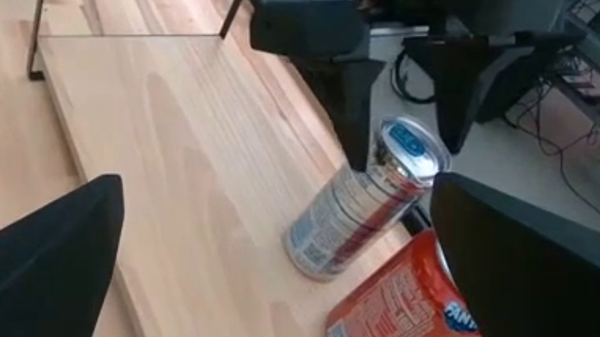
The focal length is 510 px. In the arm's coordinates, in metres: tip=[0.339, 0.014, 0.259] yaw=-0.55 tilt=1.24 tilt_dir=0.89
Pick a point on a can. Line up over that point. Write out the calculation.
Can: pixel (362, 200)
Where the gripper would land: below the picture
Gap right in the picture ~ 0.127 m
Gap up in the picture ~ 0.137 m
Picture right, in the arm's axes = (cos(yaw), sin(yaw)) = (cos(-0.55), sin(-0.55)) = (0.853, -0.523)
Picture up, in the arm's axes = (-sin(yaw), cos(yaw)) = (0.523, 0.853)
Move = gap right * picture right + gap up * picture up = 0.127 * (0.853, -0.523) + 0.137 * (0.523, 0.853) = (0.180, 0.050) m
Target = tip + move = (0.339, 0.014) + (0.180, 0.050) = (0.519, 0.064) m
Distance to move = sqrt(0.180**2 + 0.050**2) = 0.187 m
Lined up already (within 0.02 m)? 0.187 >= 0.02, so no
